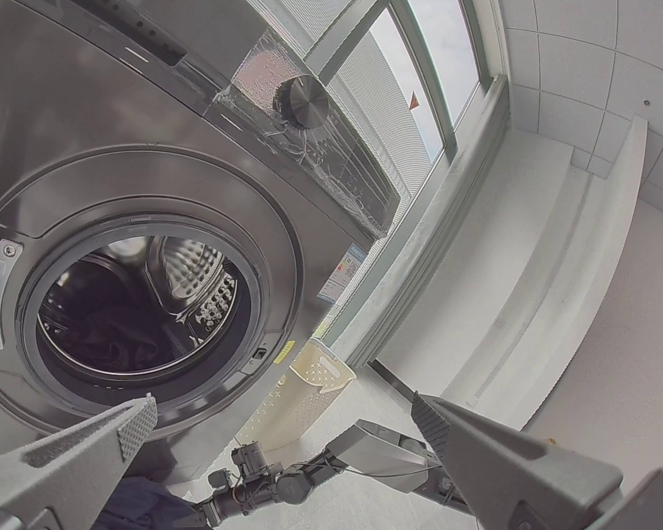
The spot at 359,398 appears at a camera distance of 164.8 cm.
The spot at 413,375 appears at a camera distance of 234.9 cm.
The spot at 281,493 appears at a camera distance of 32.6 cm.
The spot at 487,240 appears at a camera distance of 232.7 cm.
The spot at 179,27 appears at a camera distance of 14.9 cm.
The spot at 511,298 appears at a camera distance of 219.8 cm.
